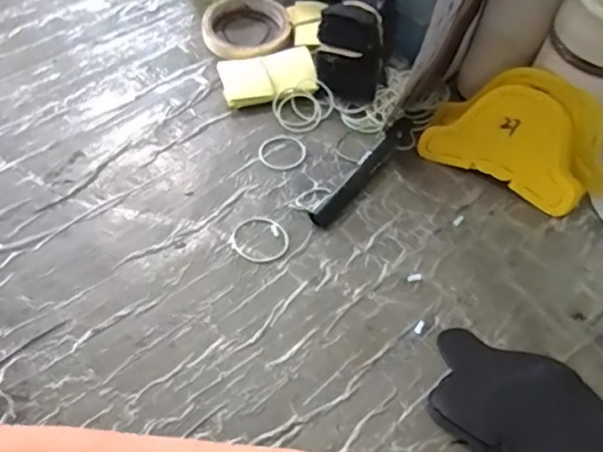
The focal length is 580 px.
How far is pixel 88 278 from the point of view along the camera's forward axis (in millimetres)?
463

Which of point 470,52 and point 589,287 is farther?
point 470,52

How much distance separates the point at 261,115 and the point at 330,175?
0.315ft

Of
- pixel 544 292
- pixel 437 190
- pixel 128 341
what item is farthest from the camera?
pixel 437 190

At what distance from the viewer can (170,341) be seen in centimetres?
44.0

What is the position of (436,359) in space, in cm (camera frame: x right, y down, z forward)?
(10.1, 10.1, 44.4)

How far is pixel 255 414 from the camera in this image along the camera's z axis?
16.27 inches

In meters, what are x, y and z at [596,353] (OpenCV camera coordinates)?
(0.224, 0.097, 0.453)

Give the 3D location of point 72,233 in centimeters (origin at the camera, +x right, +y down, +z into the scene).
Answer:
(-19.5, 0.6, 48.6)

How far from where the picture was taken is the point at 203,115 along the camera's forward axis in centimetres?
56.7

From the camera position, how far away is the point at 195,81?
23.17 inches

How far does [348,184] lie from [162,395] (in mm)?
238

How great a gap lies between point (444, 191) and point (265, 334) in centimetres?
21.1

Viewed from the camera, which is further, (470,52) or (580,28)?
(470,52)

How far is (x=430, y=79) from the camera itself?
0.555 metres

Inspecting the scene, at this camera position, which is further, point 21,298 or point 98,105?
point 98,105

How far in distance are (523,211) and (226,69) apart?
31.3cm

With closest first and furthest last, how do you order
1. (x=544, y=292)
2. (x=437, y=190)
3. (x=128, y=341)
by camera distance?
(x=128, y=341), (x=544, y=292), (x=437, y=190)

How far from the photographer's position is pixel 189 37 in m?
0.626

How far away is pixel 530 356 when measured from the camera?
0.449 meters

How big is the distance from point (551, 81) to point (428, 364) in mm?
251

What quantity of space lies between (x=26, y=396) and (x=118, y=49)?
1.208 feet

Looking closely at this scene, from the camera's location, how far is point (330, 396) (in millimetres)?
423
